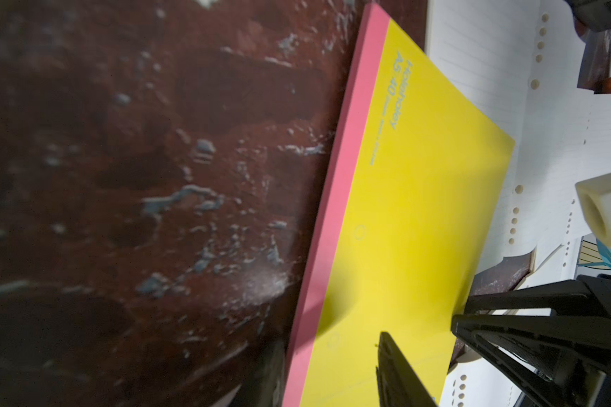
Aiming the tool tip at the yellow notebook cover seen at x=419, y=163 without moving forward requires 1.8 inches to the right and 2.1 inches up.
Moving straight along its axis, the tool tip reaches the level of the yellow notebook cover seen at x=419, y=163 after 2.2 inches.
